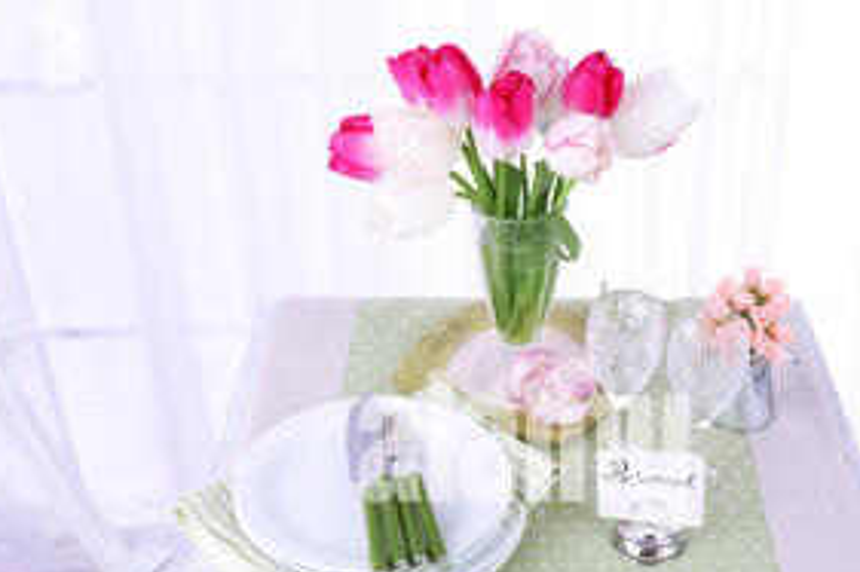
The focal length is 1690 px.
Prompt: How wide does the bouquet of tulips measure (feet)? Number only.
Response: 1.1

